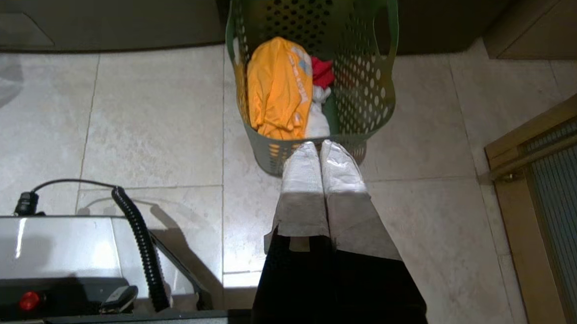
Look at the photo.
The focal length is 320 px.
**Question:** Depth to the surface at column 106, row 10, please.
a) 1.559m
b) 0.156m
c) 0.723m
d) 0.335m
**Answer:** c

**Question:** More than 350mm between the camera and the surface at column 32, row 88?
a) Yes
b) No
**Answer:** a

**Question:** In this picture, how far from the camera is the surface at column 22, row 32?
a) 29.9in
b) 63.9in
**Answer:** a

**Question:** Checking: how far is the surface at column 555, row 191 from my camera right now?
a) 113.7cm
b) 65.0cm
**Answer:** b

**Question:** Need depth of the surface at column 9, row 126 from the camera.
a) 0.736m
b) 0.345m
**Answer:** a

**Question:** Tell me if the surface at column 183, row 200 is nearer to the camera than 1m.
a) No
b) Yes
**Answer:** b

